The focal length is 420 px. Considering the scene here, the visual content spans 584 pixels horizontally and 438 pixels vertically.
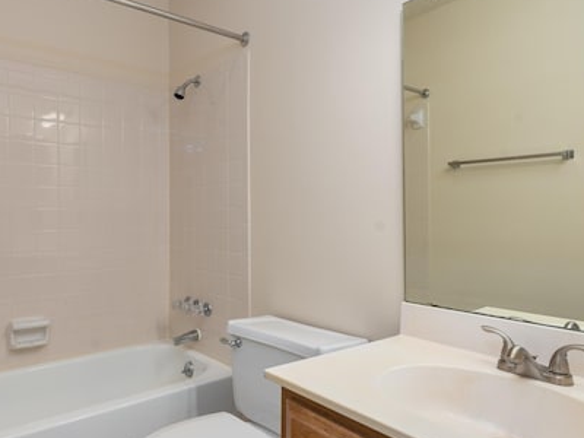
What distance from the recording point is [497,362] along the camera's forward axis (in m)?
1.06

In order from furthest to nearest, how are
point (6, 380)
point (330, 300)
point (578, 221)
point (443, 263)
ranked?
point (6, 380)
point (330, 300)
point (443, 263)
point (578, 221)

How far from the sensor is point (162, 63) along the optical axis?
8.47ft

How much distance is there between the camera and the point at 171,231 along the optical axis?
255 centimetres

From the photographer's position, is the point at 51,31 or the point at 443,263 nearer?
the point at 443,263

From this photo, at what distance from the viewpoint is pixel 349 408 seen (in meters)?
0.79

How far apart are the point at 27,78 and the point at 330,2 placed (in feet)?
5.11

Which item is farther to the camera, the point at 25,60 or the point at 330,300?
the point at 25,60

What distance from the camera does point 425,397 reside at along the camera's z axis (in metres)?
1.03

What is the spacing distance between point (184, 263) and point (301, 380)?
1.64 m

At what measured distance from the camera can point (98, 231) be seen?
7.52ft

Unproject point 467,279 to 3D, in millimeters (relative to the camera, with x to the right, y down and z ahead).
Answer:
(507, 180, 1239)

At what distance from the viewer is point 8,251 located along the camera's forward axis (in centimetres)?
199

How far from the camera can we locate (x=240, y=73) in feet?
6.63

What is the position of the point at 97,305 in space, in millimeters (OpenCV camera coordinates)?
(-1108, 495, 2265)

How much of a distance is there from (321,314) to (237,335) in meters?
0.34

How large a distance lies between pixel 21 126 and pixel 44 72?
315 mm

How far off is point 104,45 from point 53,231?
3.55 feet

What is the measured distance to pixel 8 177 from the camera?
1999 mm

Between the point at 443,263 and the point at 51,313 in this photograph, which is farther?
the point at 51,313

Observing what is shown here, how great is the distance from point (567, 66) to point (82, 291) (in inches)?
90.0

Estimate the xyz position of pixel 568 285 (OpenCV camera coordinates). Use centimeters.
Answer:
(67, 17, 106)

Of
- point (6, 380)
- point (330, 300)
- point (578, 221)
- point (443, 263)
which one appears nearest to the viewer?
point (578, 221)
